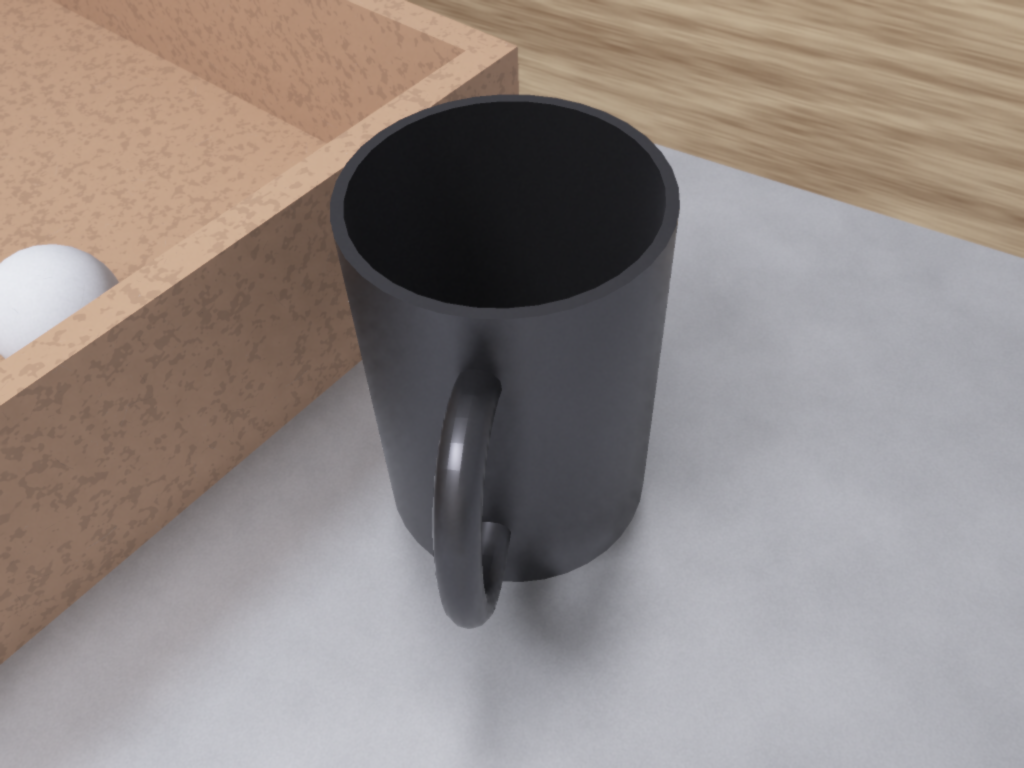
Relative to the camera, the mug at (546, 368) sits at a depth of one hundred ninety-eight millimetres.
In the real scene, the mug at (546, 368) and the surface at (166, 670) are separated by one hundred thirty-nine millimetres, point to point.
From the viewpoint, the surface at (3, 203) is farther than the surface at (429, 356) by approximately one hundred eighty millimetres.
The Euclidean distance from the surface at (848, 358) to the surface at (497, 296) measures one hundred twenty-two millimetres.
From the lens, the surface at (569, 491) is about two hundred thirty-six millimetres away.
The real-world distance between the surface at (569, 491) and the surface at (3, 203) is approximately two hundred seventy-eight millimetres.
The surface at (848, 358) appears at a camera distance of three hundred sixteen millimetres.
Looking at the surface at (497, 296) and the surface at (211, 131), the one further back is the surface at (211, 131).
